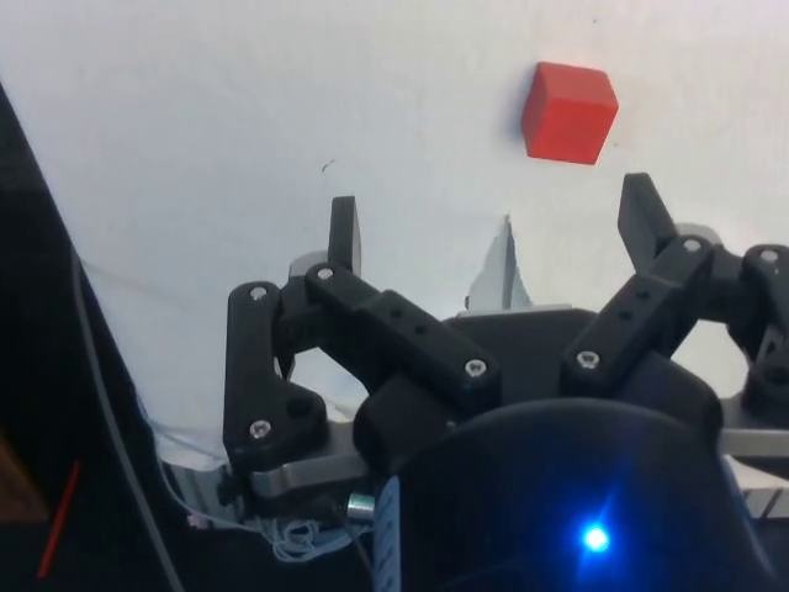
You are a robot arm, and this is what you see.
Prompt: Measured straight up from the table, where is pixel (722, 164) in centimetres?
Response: 0.0

